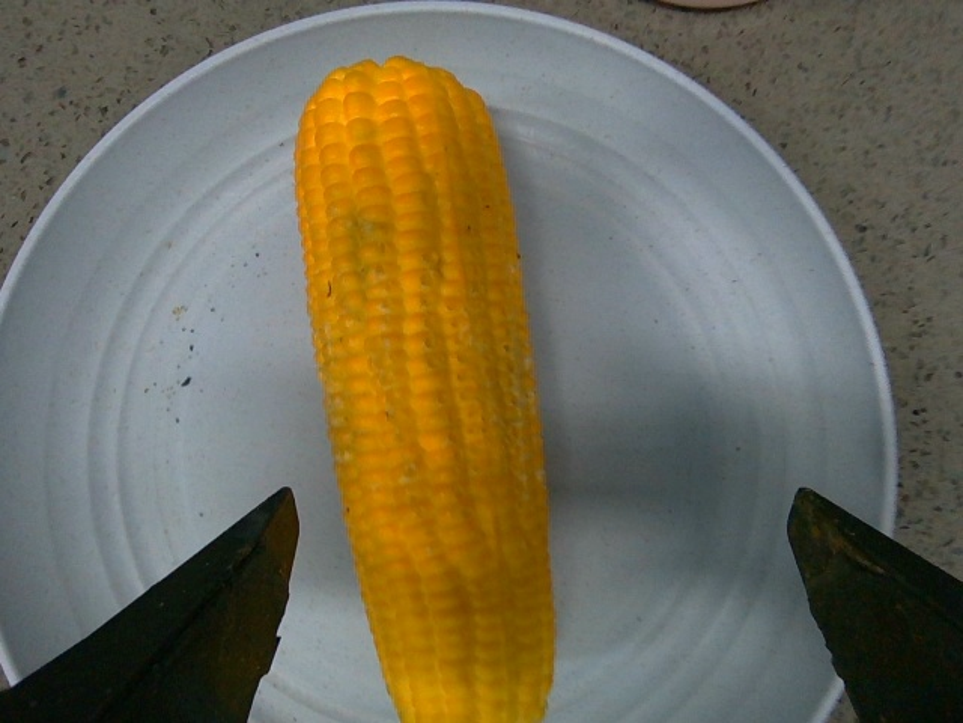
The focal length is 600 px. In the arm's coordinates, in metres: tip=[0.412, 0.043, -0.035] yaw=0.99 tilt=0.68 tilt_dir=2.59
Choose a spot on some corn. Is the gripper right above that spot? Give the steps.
Corn: at (423, 392)
Spot straight below the gripper: (521, 495)
Offset right in the picture ≈ -0.020 m
Offset up in the picture ≈ 0.020 m
Picture right, in the arm's axes = (cos(yaw), sin(yaw)) = (cos(0.99), sin(0.99)) = (0.549, 0.836)
Picture up, in the arm's axes = (-sin(yaw), cos(yaw)) = (-0.836, 0.549)
Move = offset right × picture right + offset up × picture up = -0.020 × (0.549, 0.836) + 0.020 × (-0.836, 0.549) = (-0.028, -0.006) m
Target = tip + move = (0.412, 0.043) + (-0.028, -0.006) = (0.384, 0.037) m
Length of the move = √((-0.028)² + (-0.006)²) = 0.029 m
Lined up (within 0.02 m)? 0.029 ≥ 0.02, so no
